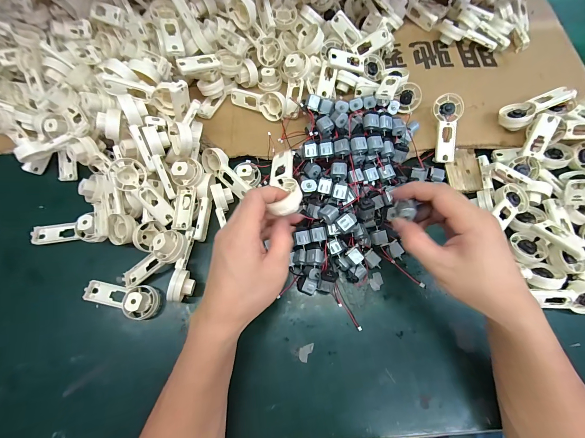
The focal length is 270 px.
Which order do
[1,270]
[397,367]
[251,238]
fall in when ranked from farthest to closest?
[1,270], [397,367], [251,238]

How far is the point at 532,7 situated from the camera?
486mm

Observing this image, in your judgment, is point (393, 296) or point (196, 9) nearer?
point (393, 296)

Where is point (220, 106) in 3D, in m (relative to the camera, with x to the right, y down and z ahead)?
(-0.113, -0.178, 0.428)

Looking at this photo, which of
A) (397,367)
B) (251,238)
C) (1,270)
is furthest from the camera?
(1,270)

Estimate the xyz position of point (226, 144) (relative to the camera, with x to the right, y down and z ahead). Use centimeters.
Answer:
(-9.9, -11.3, 40.9)

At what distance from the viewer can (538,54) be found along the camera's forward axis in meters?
0.444

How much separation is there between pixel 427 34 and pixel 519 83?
16.7cm

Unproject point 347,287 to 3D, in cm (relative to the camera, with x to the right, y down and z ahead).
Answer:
(7.1, 8.8, 34.8)

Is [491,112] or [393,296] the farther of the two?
[491,112]

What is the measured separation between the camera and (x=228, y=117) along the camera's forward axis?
427mm

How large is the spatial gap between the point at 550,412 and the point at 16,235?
0.616 meters

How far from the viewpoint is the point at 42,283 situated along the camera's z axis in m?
0.354

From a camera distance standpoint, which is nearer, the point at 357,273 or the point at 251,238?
the point at 251,238

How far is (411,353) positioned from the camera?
32.1cm

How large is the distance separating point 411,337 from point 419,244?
14.8cm

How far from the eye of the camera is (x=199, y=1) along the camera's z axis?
0.400 m

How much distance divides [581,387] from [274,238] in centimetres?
30.3

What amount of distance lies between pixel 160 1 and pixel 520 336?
0.579 m

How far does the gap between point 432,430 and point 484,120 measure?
415 millimetres

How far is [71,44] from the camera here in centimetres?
39.9

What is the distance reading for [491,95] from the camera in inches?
16.26

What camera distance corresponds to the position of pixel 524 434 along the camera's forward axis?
252 mm
